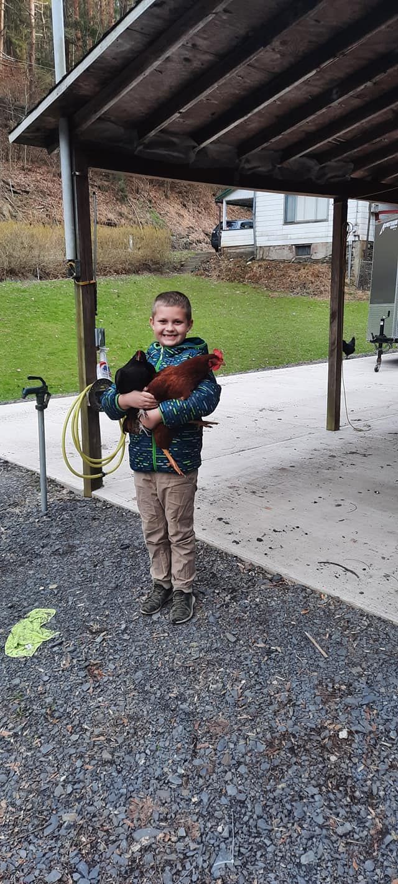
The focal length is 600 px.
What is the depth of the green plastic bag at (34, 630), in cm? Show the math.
Endpoints: (5, 654), (55, 611)
Physical span ≈ 28.8 cm
Span in pixels = √((55 - 5)² + (654 - 611)²) = 66 px
Distance = focal length × physical span / span in pixels = 600 × 28.8 / 66 = 261.8 cm
